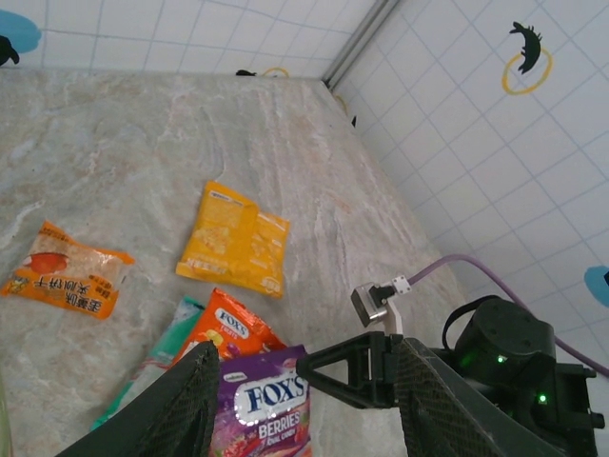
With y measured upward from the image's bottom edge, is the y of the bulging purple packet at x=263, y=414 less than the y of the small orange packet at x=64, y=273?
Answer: Yes.
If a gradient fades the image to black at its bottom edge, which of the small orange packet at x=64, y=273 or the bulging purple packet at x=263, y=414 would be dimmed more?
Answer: The bulging purple packet.
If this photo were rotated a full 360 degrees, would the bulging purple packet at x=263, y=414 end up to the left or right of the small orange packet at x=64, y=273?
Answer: Right.
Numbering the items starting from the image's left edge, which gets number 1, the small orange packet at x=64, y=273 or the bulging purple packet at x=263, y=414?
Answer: The small orange packet.
